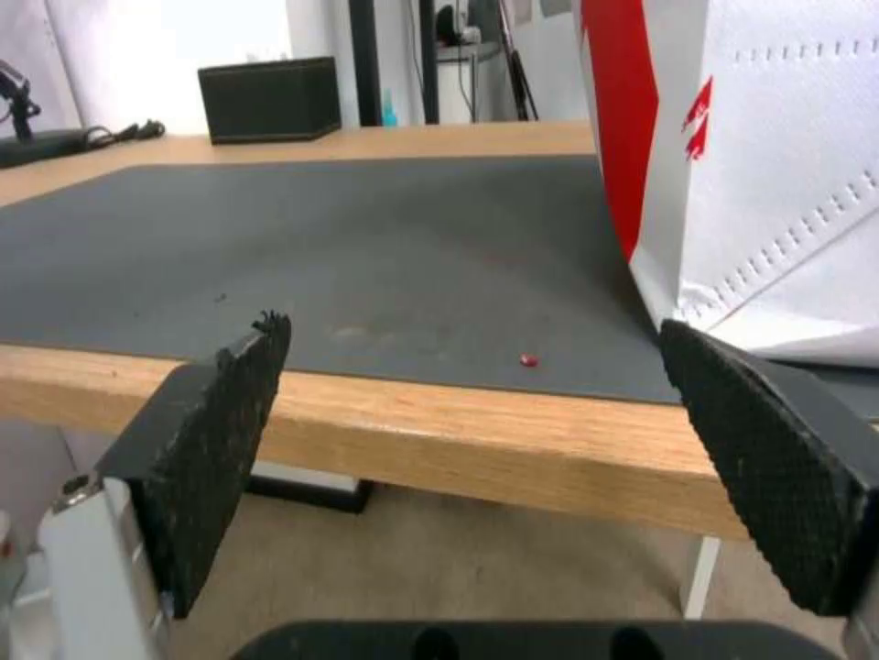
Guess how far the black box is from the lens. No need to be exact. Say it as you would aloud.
seventy-five centimetres
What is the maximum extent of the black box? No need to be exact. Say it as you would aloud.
twenty-three centimetres
